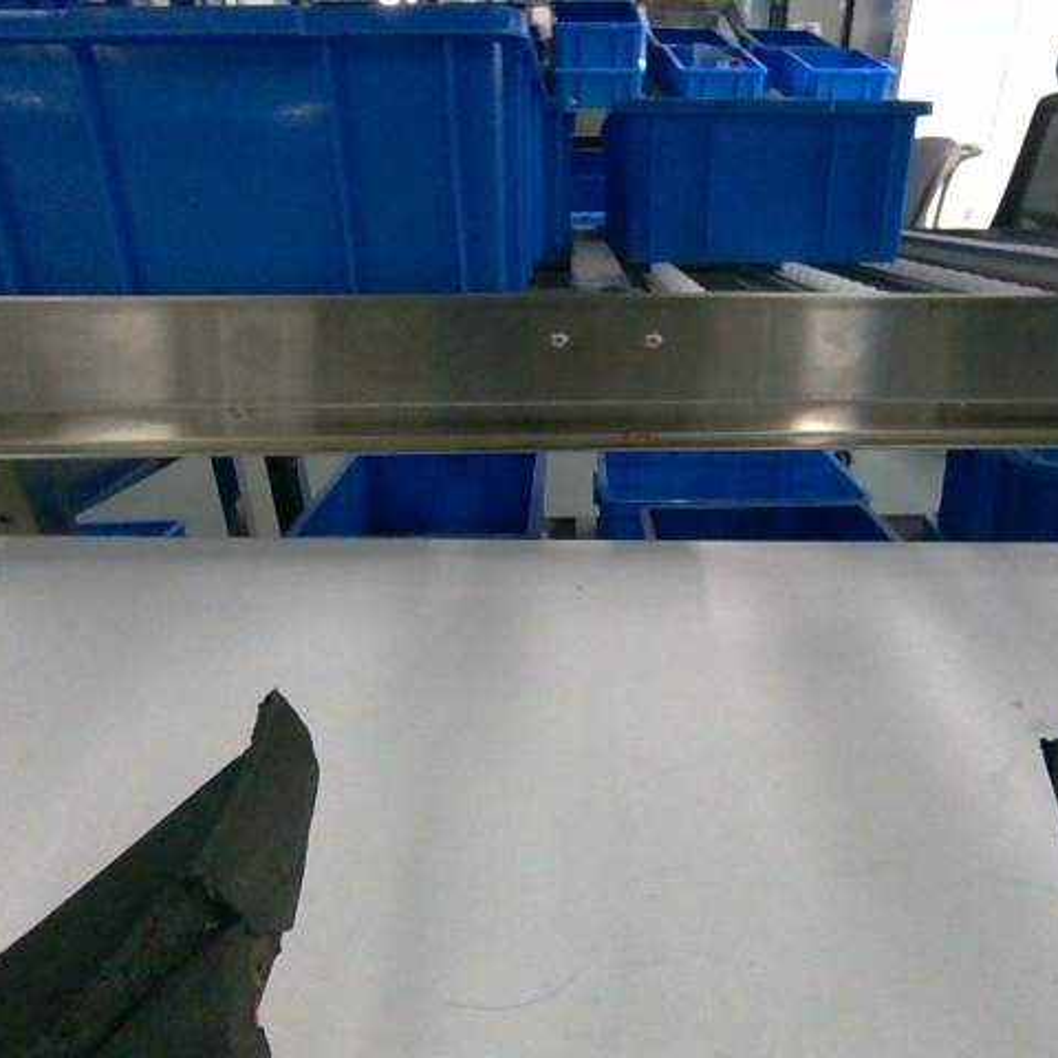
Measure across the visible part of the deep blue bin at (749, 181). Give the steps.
Real size ≈ 32.2 cm
Edges: (609, 181), (904, 181)
Size in the image = 904 - 609 = 295 px
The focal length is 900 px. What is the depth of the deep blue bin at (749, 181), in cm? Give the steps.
Depth = focal length * real size / size in the image = 900 * 32.2 / 295 = 98.2 cm
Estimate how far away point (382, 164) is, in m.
0.506
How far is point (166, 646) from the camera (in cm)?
54.2
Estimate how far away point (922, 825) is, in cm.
42.3
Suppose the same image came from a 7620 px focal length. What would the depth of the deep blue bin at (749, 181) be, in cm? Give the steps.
Depth = focal length * real size / size in the image = 7620 * 32.2 / 295 = 831.7 cm
